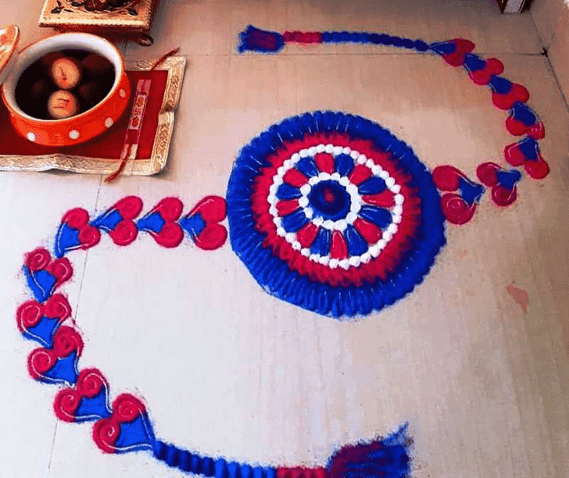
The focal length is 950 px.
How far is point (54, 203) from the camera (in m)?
1.177
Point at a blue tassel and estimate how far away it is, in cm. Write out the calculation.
Position in the image: (260, 41)
Edges: (241, 40), (284, 42)
Apparent span = sqrt((284 - 241)^2 + (42 - 40)^2) = 43 px
True span ≈ 6.0 cm
Distance from the camera = focal length * true span / apparent span = 950 * 6.0 / 43 = 132.6 cm
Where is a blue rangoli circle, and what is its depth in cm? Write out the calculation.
Position in the image: (334, 213)
Edges: (234, 165), (433, 262)
Apparent span = sqrt((433 - 234)^2 + (262 - 165)^2) = 221 px
True span ≈ 27.2 cm
Distance from the camera = focal length * true span / apparent span = 950 * 27.2 / 221 = 116.9 cm
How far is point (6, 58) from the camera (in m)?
1.189
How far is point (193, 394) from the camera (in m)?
1.057
